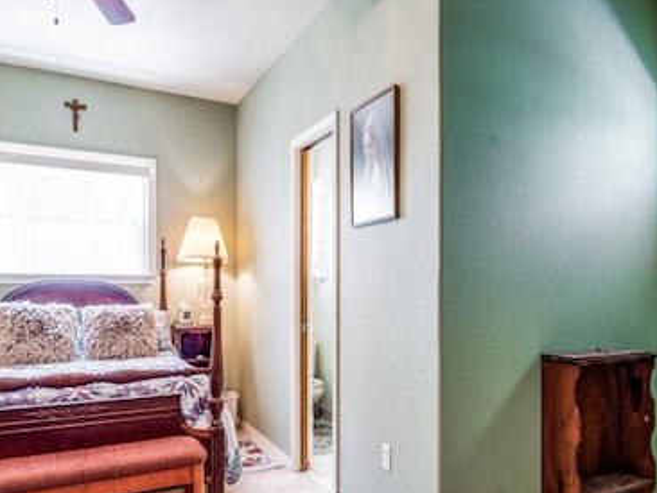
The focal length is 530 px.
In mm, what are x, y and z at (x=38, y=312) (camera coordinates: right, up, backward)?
(-1744, -429, -3393)

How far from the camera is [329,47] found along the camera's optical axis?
10.4 feet

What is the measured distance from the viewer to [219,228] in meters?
4.73

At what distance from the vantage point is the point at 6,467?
7.21 ft

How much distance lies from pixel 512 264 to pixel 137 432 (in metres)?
1.92

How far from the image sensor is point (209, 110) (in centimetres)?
488

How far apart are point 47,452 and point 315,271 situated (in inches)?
103

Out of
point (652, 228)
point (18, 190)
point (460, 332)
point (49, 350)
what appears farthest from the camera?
point (18, 190)

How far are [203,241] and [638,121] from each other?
3.12 meters

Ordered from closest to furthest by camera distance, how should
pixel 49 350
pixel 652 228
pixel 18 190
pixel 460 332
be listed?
pixel 460 332, pixel 652 228, pixel 49 350, pixel 18 190

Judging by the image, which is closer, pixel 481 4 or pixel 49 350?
pixel 481 4

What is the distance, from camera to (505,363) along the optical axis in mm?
2175

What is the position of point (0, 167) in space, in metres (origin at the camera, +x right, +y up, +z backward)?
(-2.36, 0.54, -4.24)

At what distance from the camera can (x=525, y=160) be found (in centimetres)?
232

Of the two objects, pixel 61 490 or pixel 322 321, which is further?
pixel 322 321

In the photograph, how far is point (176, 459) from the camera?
2322mm

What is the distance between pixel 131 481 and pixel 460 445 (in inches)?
56.0

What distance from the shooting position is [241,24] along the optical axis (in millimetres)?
3522

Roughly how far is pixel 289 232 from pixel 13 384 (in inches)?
70.7

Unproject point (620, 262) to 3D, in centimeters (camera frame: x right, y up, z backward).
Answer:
(150, -8, -255)

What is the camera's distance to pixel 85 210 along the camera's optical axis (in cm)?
443

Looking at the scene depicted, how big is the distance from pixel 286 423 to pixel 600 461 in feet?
6.65

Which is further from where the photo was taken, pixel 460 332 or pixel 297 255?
pixel 297 255
